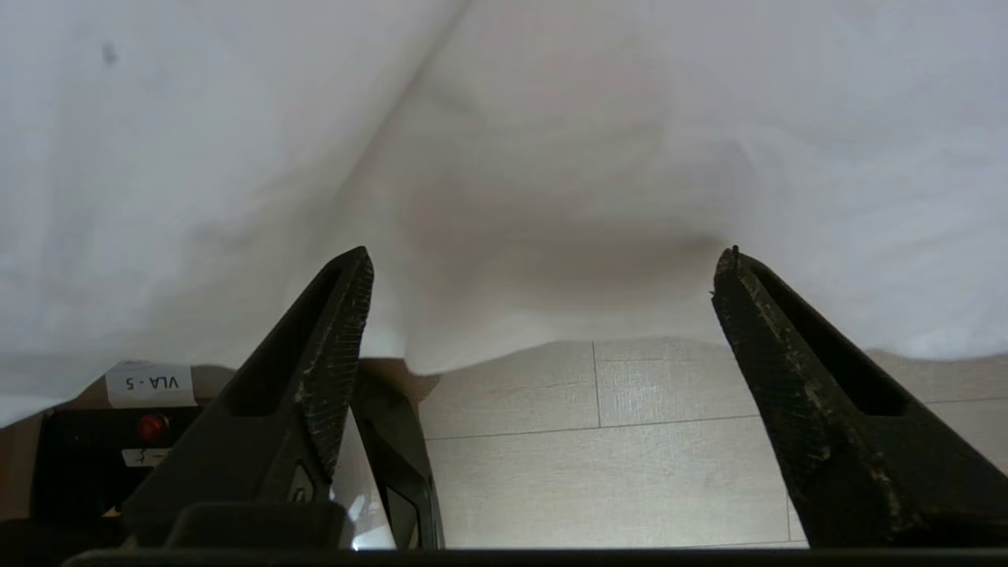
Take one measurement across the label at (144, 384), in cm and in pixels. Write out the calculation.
Real size ≈ 10.6 cm
Edges: (105, 385), (192, 383)
Size in the image = sqrt((192 - 105)^2 + (385 - 383)^2) = 87 px
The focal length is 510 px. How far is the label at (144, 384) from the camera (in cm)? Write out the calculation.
Depth = focal length * real size / size in the image = 510 * 10.6 / 87 = 62.1 cm
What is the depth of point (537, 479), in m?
0.832
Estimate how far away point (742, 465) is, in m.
0.794
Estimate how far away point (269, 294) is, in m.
0.166
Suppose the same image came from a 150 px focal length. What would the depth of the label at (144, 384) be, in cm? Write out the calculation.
Depth = focal length * real size / size in the image = 150 * 10.6 / 87 = 18.3 cm
